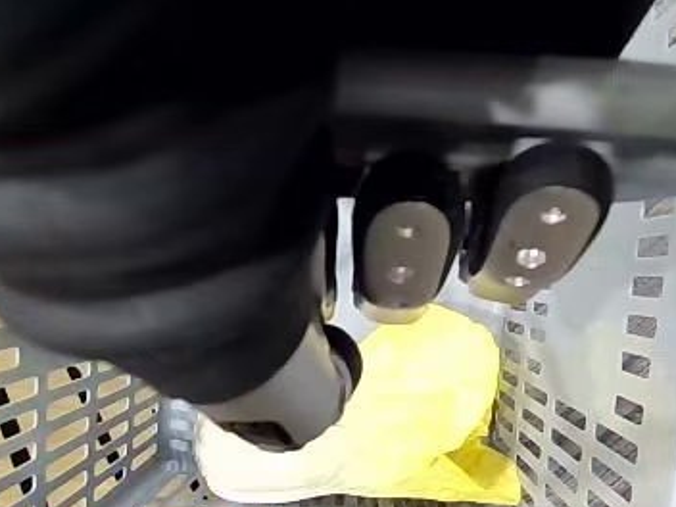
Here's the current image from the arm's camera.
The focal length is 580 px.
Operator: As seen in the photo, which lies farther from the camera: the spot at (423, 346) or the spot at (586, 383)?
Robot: the spot at (423, 346)
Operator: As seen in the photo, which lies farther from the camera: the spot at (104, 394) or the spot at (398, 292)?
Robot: the spot at (104, 394)
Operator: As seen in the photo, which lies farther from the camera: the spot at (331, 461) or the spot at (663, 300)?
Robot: the spot at (331, 461)
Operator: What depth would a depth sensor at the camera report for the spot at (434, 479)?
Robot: 325 mm
